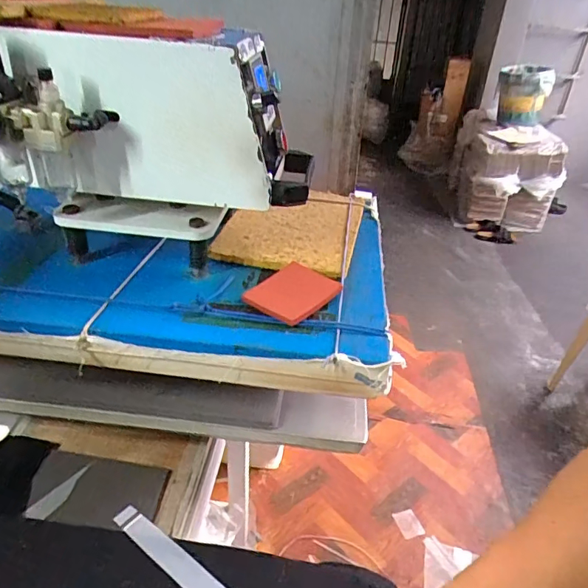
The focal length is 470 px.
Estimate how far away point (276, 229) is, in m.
0.675
